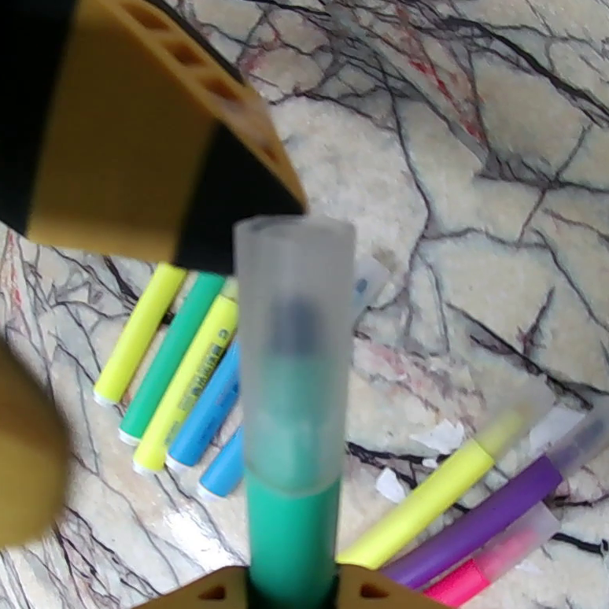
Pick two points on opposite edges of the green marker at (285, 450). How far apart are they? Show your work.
Real size ≈ 1.4 cm
Endpoints: (244, 450), (344, 450)
Size in pixels = 344 - 244 = 100 px
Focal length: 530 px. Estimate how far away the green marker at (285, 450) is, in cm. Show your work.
Depth = focal length · real size / size in pixels = 530 · 1.4 / 100 = 7.4 cm
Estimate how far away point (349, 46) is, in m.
0.29
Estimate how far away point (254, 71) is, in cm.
30.9
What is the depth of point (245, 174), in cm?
8.4
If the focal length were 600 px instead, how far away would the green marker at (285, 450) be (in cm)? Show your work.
Depth = focal length · real size / size in pixels = 600 · 1.4 / 100 = 8.4 cm
